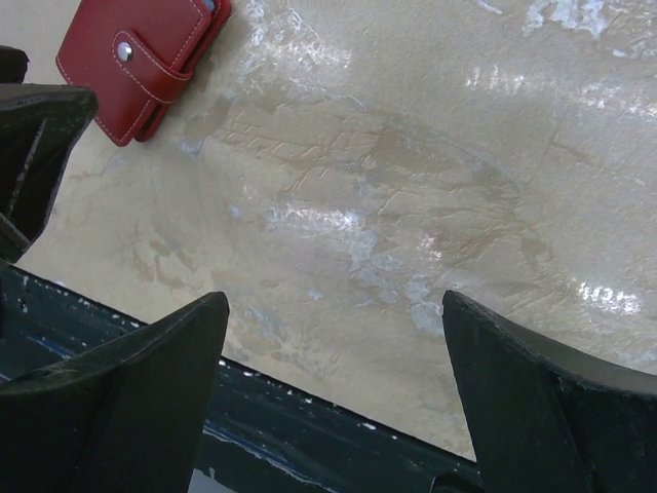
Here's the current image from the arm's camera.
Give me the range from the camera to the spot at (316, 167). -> Approximately 22 cm
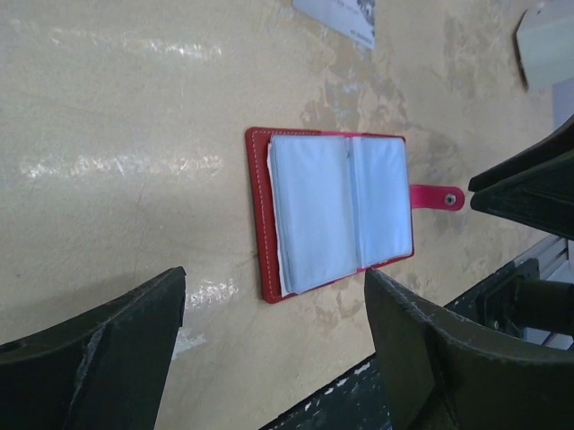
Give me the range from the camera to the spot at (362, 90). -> Approximately 27 cm
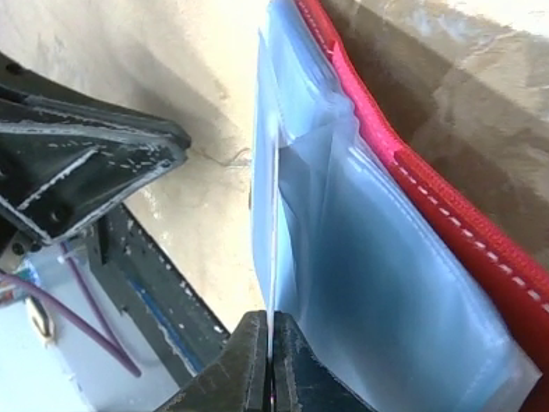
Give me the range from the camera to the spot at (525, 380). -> Approximately 10 cm
